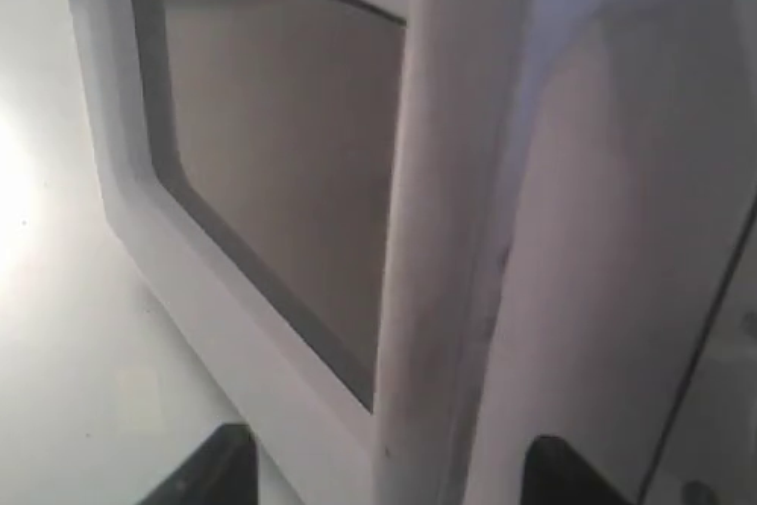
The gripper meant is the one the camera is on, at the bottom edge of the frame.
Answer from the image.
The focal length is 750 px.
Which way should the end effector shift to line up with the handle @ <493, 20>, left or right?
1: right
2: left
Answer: 1
